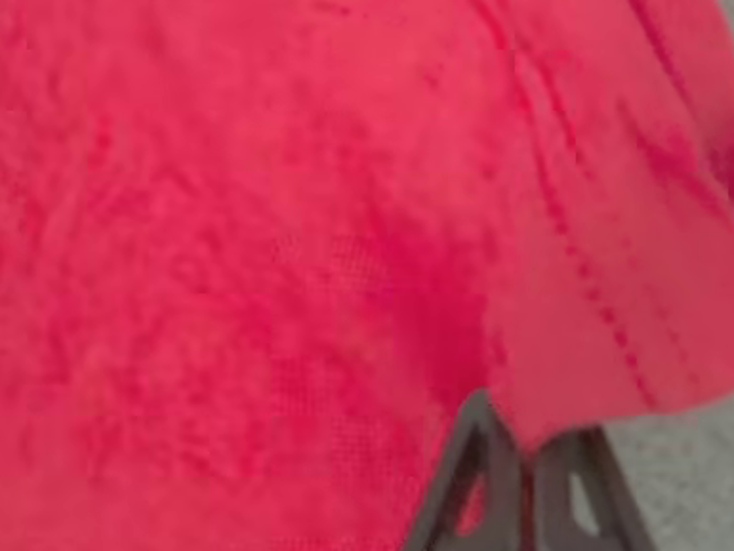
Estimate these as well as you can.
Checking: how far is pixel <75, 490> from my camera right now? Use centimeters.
17.7 centimeters.
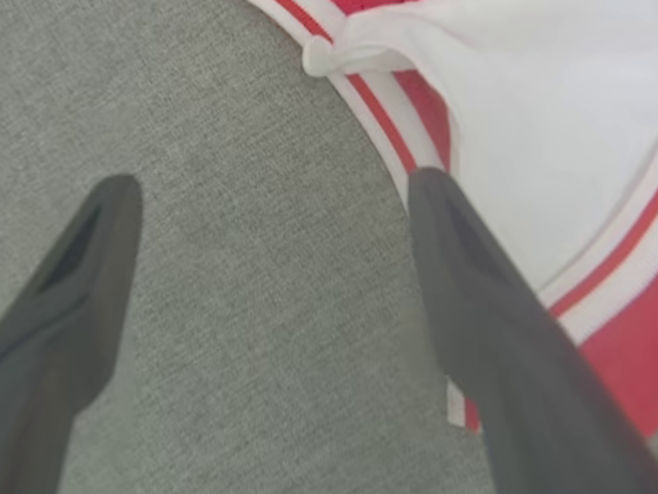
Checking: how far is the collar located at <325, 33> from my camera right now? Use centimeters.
20.4 centimeters.
